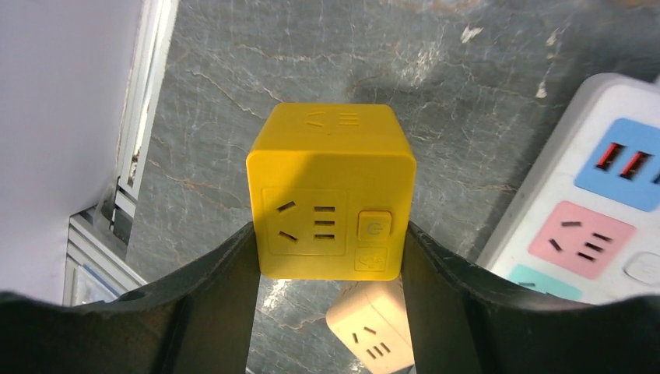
**Question:** If the robot pushed the white power strip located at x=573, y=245 sideways toward the beige cube adapter, would it push to the right or left, as seen by the camera?
**Answer:** left

**Question:** If a sonar at the camera pinged, whose echo would come back last, the beige cube adapter or the yellow cube plug?
**Answer:** the beige cube adapter

**Question:** In image coordinates where x increases rightward, what sign, positive or negative, does the horizontal displacement from the beige cube adapter to the white power strip have?
**Answer:** positive

